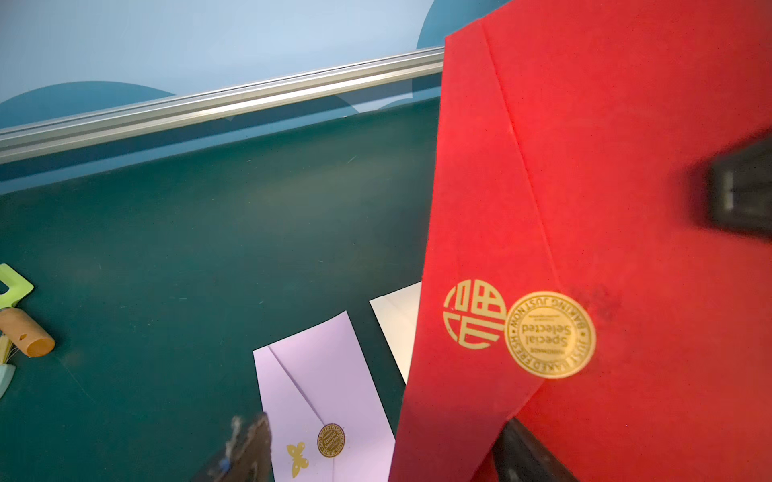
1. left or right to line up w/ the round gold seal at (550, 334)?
Confirmed: right.
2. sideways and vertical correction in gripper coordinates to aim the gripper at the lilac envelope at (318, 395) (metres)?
Move 0.061 m to the left and 0.143 m down.
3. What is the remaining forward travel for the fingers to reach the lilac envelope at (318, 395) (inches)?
It's 4.8 in.
